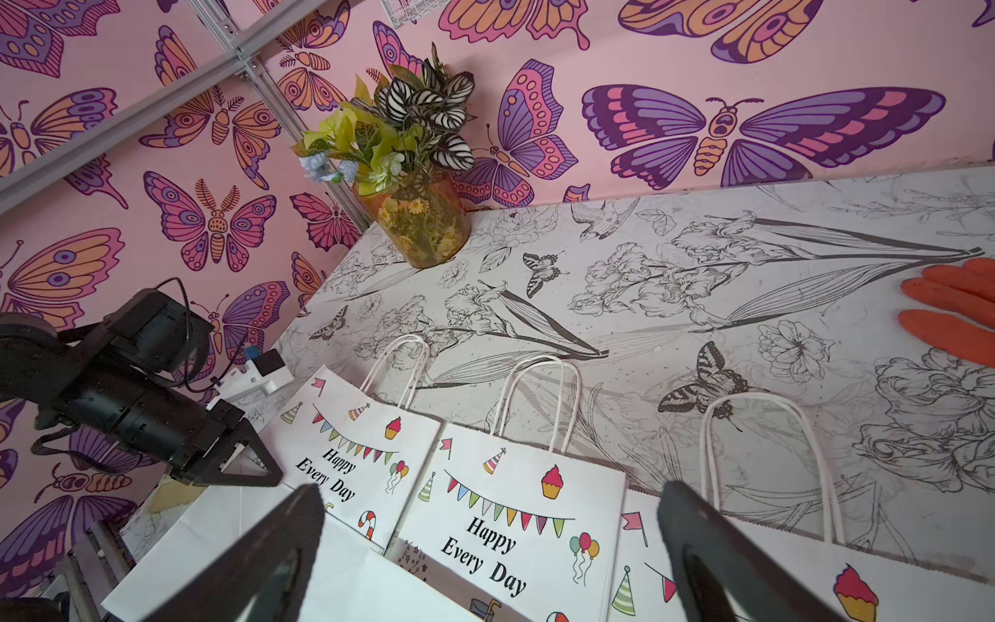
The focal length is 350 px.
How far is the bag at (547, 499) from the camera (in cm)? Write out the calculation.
True size ≈ 20.2 cm
Edge pixels: (435, 450), (617, 531)
Size in the image = sqrt((617 - 435)^2 + (531 - 450)^2) = 199 px
Distance = focal length * true size / size in the image = 350 * 20.2 / 199 = 35.5 cm
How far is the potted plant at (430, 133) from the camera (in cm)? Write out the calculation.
True size ≈ 25.0 cm
Edge pixels: (366, 209), (474, 84)
Size in the image = sqrt((474 - 366)^2 + (209 - 84)^2) = 165 px
Distance = focal length * true size / size in the image = 350 * 25.0 / 165 = 53.0 cm
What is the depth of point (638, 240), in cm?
49.2
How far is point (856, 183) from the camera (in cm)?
41.0
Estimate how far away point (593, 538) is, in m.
0.293
